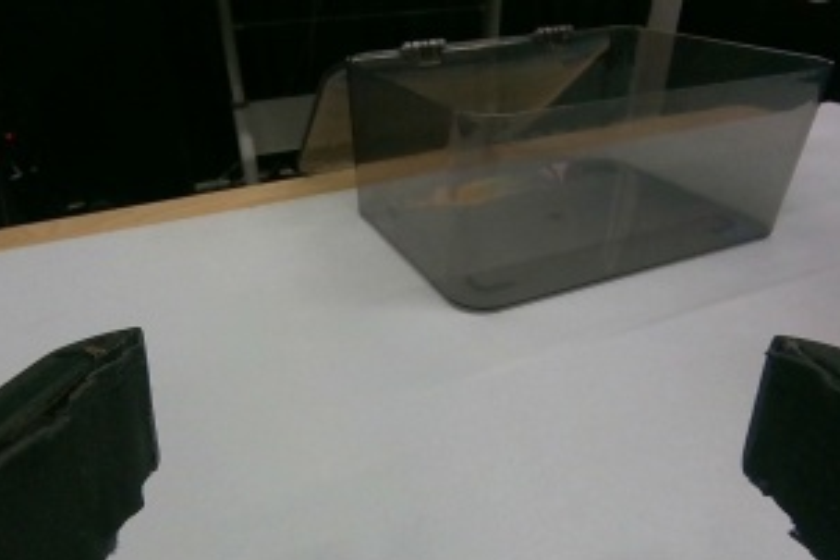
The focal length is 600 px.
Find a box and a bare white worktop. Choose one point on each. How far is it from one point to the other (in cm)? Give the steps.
Box: at (583, 167), depth ≈ 28.2 cm
Bare white worktop: at (361, 458), depth ≈ 22.8 cm
Offset in the image plane ≈ 16.1 cm
Depth offset = 28.2 - 22.8 = 5.4 cm
Straight-line distance = √(offset in the image plane² + depth offset²) = √(16.1² + 5.4²) = 17.0 cm
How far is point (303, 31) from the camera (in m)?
1.638
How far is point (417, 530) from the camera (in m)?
0.201
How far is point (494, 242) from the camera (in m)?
0.286
